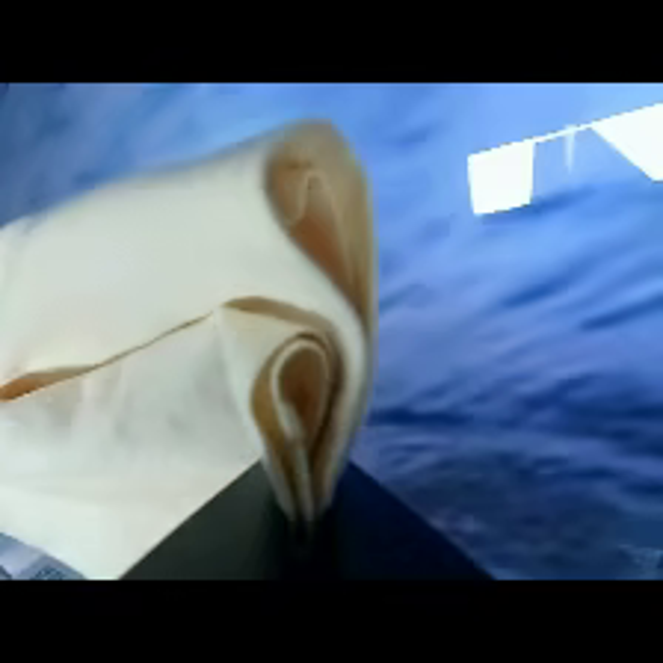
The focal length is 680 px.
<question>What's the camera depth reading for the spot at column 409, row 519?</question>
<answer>11.9cm</answer>
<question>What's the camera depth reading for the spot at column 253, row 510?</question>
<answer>12.2cm</answer>
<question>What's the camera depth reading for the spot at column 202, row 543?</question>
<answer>11.0cm</answer>
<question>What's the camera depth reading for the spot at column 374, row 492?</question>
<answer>13.1cm</answer>
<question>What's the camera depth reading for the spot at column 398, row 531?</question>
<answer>11.5cm</answer>
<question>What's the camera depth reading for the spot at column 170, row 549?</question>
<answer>10.8cm</answer>
